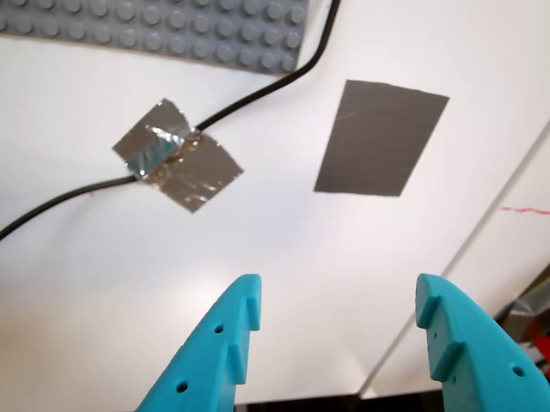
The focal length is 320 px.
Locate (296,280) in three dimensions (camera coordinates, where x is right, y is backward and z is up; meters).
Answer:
(0.018, -0.192, -0.032)

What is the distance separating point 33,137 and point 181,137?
5.5cm

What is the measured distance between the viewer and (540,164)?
0.532 ft

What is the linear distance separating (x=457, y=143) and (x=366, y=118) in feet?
0.157

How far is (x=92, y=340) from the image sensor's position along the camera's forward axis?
198 mm

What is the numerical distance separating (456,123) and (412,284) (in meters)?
0.106

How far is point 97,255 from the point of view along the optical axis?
0.160 metres

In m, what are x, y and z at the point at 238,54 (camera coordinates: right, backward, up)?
(-0.009, -0.111, 0.059)

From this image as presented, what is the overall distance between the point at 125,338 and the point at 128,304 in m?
0.033

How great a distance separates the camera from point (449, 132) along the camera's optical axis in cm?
14.4

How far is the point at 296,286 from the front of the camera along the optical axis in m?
0.196

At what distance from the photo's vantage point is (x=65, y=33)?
0.107 metres

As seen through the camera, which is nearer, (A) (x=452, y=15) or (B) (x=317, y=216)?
(A) (x=452, y=15)

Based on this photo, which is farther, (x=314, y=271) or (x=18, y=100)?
(x=314, y=271)

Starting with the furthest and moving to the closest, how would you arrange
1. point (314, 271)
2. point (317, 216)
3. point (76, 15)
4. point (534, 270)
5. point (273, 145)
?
point (534, 270) > point (314, 271) > point (317, 216) > point (273, 145) > point (76, 15)

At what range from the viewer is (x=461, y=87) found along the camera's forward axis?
0.436 ft

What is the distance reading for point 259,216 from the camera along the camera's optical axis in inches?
6.27

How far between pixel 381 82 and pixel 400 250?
0.098 metres

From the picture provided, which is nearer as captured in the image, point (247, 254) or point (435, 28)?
point (435, 28)

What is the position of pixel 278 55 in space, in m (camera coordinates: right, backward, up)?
(0.004, -0.113, 0.059)

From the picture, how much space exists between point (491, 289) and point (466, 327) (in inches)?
6.80

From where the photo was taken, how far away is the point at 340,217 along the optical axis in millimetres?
167

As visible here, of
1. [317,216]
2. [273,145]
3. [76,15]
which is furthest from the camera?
[317,216]
